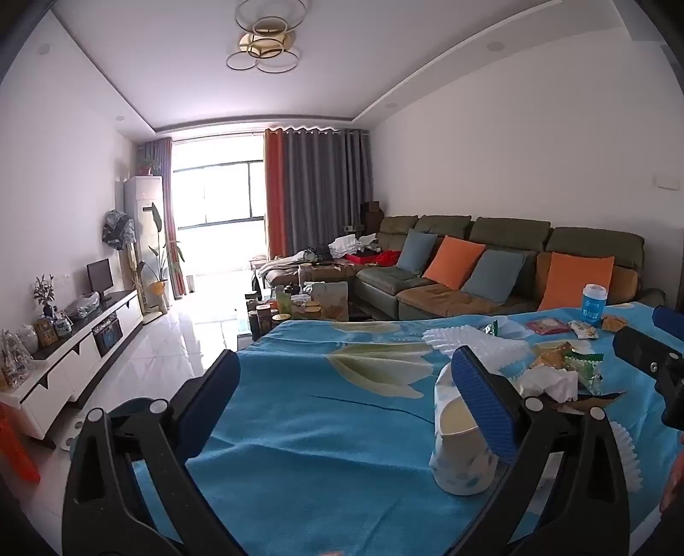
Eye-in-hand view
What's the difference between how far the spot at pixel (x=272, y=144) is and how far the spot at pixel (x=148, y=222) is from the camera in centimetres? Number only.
89
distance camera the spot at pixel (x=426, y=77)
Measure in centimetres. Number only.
229
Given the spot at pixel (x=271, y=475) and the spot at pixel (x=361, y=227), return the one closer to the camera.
spot at pixel (x=271, y=475)
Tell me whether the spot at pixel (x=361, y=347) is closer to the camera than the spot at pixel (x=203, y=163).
yes
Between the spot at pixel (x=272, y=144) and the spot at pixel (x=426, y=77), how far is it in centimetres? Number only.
236
